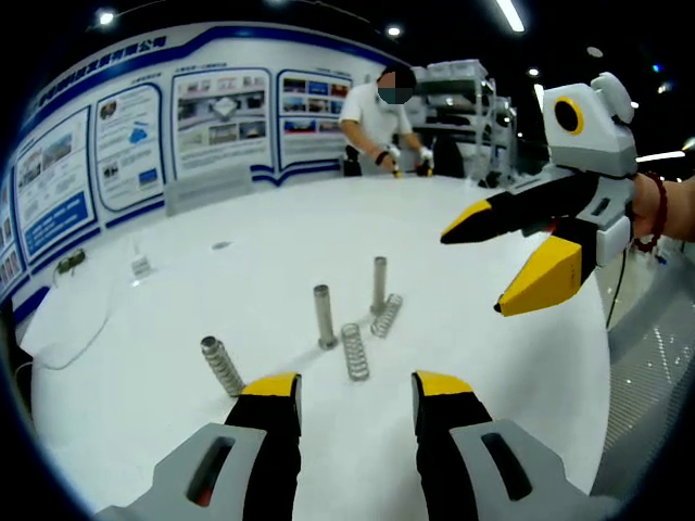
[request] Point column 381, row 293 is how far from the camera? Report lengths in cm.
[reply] 21.9 cm
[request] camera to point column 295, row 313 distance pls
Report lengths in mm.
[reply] 231 mm
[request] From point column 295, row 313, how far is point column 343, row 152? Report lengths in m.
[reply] 2.662 m
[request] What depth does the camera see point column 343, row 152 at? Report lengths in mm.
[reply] 2498 mm
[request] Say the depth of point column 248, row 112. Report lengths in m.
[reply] 1.610 m
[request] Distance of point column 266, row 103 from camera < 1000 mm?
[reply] no
